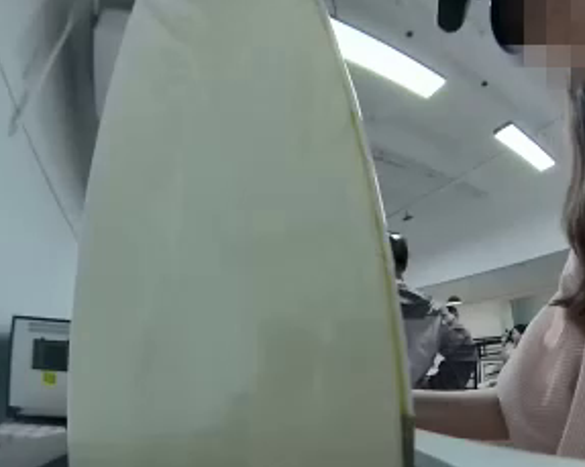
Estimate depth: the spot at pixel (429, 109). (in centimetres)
Estimated at 286.7 cm.
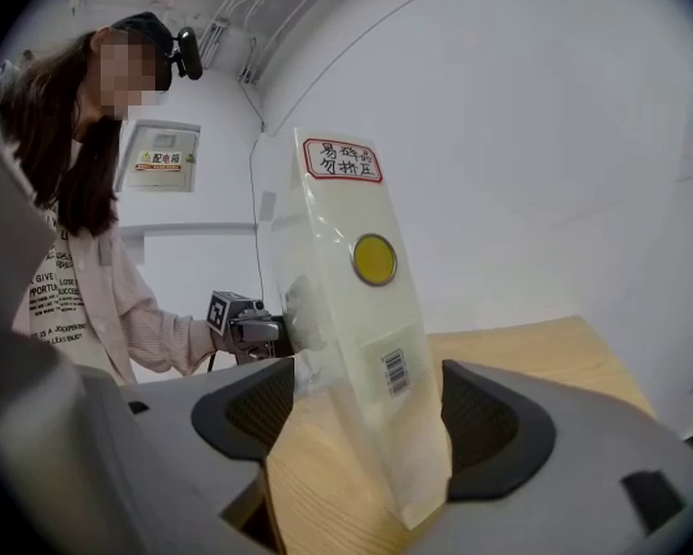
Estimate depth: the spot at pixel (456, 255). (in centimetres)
Estimated at 49.2 cm.
